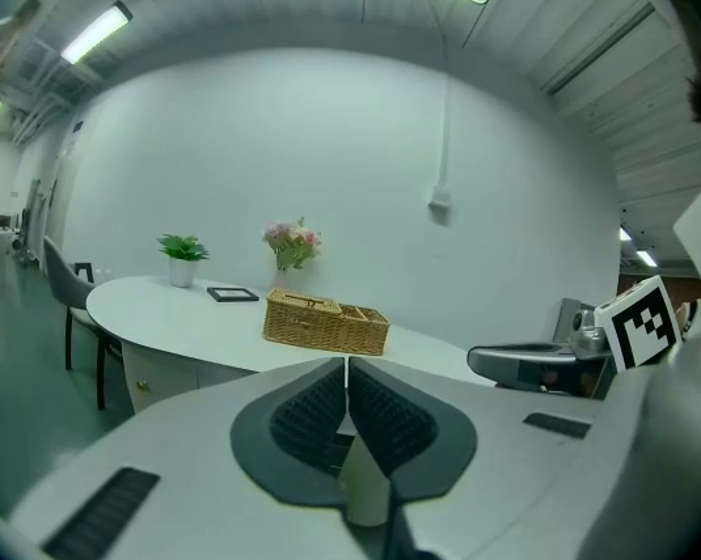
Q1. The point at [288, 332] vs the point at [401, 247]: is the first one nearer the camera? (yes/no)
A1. yes

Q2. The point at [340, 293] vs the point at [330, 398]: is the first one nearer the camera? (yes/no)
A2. no

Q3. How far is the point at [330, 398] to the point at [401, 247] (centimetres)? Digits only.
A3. 83.2

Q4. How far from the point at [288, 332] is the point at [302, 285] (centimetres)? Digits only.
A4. 43.3

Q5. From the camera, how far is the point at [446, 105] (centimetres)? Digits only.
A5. 79.1

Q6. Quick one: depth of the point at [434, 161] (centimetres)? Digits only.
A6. 82.5

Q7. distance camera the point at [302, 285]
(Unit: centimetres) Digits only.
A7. 86.7

